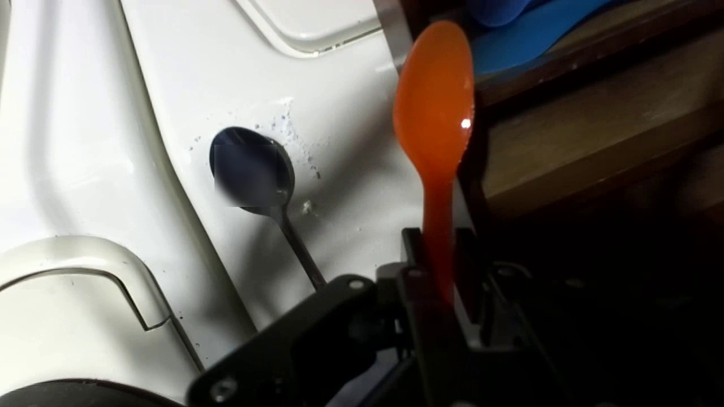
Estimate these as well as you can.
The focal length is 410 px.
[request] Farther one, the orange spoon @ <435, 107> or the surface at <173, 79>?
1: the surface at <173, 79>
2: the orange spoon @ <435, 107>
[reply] 1
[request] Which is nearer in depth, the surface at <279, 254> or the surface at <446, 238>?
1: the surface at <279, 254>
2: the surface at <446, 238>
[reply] 2
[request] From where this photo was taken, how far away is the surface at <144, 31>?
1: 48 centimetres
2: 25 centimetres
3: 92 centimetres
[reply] 2
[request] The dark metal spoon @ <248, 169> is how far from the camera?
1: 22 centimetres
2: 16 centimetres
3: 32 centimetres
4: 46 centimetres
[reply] 1
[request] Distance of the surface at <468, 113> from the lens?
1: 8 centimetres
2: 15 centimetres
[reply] 2
